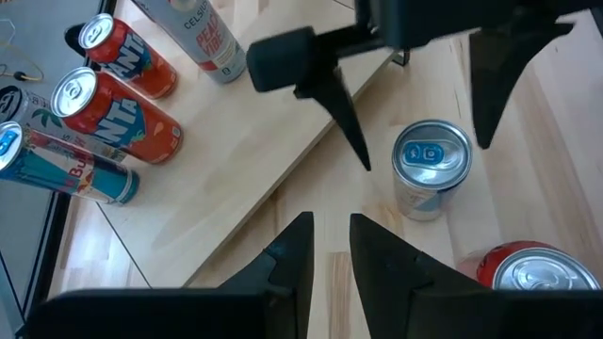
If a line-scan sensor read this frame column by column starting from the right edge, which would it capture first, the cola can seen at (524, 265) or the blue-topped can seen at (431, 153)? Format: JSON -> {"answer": "the cola can"}
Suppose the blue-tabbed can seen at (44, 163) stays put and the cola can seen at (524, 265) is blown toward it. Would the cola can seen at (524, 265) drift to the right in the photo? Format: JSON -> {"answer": "no"}
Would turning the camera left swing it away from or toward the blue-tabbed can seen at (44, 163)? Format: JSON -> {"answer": "toward"}
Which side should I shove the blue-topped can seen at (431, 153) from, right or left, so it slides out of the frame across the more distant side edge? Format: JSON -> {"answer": "right"}
